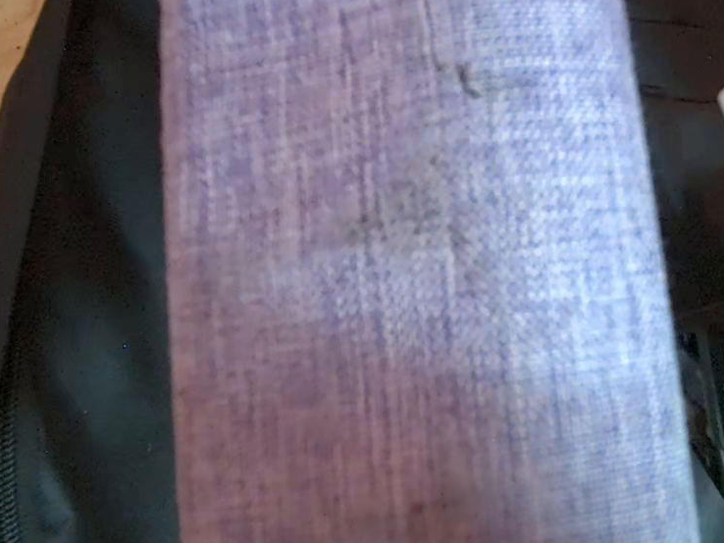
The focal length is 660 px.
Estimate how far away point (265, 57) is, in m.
0.08
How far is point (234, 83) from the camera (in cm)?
7.8
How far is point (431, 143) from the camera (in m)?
0.07
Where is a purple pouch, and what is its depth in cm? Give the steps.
Location: (413, 148)
Endpoints: (169, 306), (662, 264)
Apparent size = √((662 − 169)² + (306 − 264)²) = 495 px
Physical size ≈ 6.0 cm
Depth = focal length × physical size ÷ apparent size = 660 × 6.0 ÷ 495 = 8.0 cm
